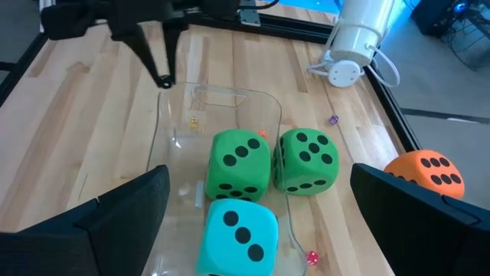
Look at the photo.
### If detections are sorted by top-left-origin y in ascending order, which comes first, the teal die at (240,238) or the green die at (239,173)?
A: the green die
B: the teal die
A

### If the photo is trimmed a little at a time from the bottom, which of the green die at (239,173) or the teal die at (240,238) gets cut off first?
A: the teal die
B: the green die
A

